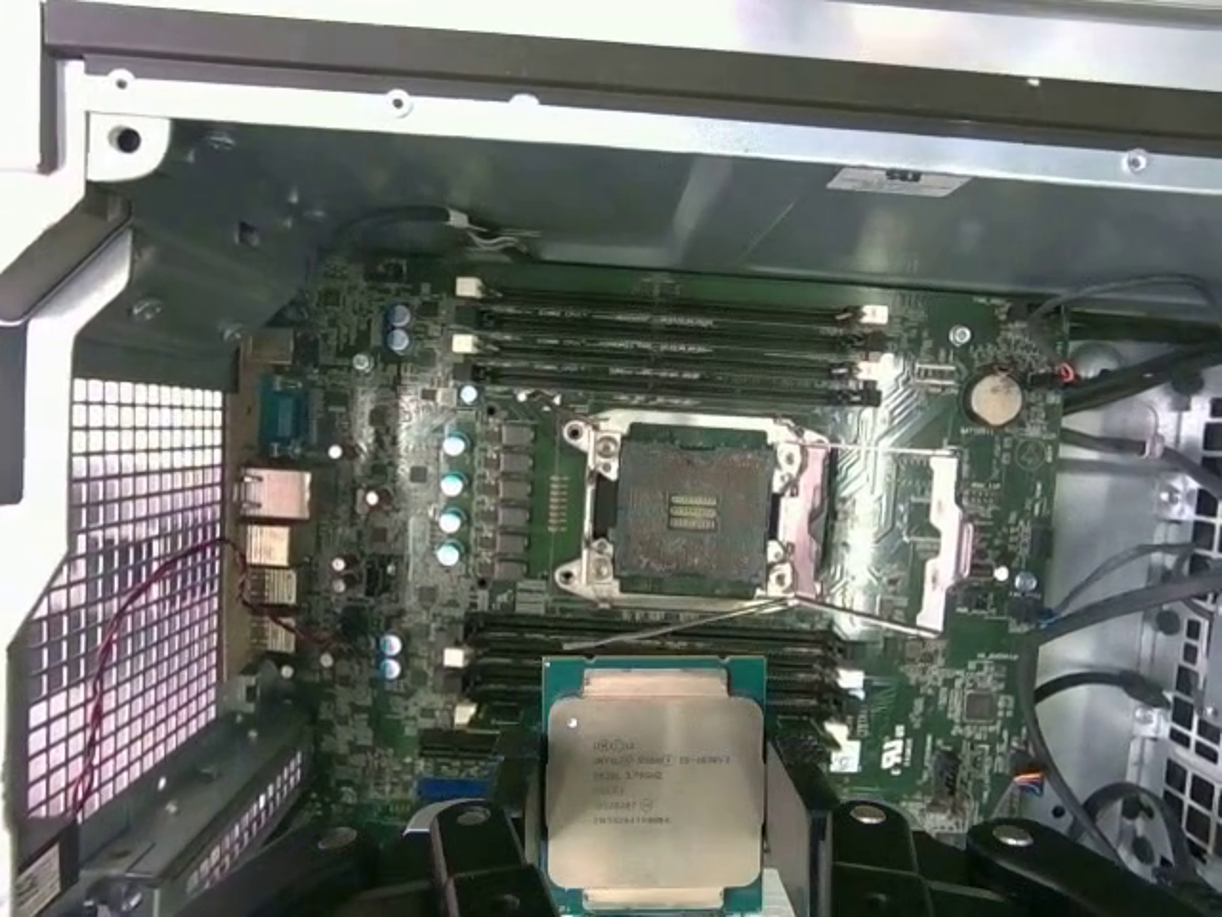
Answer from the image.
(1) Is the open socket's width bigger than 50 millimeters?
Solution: yes
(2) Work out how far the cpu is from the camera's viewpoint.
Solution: about 144 millimeters
